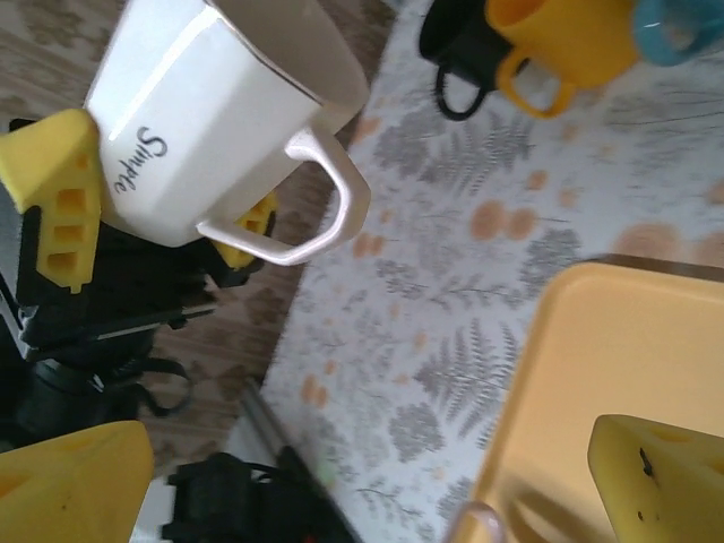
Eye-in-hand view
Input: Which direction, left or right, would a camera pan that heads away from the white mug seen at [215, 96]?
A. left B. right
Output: B
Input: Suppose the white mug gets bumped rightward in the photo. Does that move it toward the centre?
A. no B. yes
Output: B
